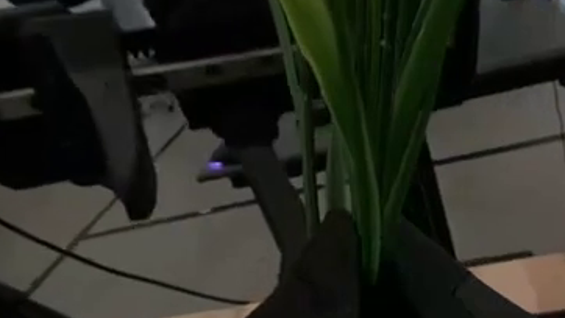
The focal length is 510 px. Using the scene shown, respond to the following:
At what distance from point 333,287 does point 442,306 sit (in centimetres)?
1.5

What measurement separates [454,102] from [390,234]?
135 millimetres

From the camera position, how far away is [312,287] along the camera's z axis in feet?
0.230

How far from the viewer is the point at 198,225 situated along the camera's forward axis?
2845mm

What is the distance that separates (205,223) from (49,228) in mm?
1309

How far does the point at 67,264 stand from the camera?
296.7 centimetres

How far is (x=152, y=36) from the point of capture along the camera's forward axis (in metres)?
0.190

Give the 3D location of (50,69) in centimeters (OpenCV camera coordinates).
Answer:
(-7.4, -2.9, 16.5)

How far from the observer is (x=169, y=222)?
302.3cm

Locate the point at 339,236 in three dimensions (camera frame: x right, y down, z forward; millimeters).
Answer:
(10, 13, 89)

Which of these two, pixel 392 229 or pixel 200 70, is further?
pixel 200 70

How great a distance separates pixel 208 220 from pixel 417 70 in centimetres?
283.6

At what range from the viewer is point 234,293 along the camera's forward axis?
7.110 feet

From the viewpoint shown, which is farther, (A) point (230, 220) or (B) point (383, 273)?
(A) point (230, 220)

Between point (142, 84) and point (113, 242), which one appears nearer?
point (142, 84)

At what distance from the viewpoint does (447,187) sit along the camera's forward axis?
234.5 cm

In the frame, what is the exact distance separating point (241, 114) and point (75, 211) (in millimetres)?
3717

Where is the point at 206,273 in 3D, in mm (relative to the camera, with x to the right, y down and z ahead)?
(-347, 530, 2395)

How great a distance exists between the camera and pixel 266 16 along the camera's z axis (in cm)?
19.3

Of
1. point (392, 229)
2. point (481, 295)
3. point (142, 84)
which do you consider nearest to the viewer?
point (481, 295)

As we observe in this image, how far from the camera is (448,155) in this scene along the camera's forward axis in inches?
102.80

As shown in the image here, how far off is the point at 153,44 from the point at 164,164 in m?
3.829

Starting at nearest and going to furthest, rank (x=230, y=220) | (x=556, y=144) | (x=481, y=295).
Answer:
(x=481, y=295) → (x=556, y=144) → (x=230, y=220)
